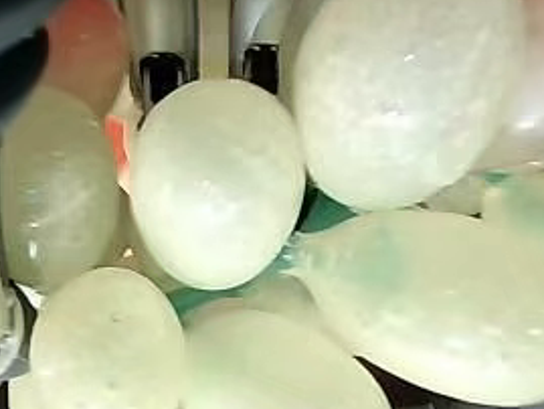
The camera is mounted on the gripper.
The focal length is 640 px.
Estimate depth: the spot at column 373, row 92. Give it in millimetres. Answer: 78 millimetres
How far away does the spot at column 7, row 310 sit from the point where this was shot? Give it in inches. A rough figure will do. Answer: 3 inches
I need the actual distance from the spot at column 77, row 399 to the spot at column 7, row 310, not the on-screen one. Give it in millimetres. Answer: 16 millimetres
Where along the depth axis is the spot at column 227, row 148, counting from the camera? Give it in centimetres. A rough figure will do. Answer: 8 centimetres
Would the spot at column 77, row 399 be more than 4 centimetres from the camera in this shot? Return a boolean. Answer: true
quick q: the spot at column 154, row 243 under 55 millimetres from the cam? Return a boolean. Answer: false
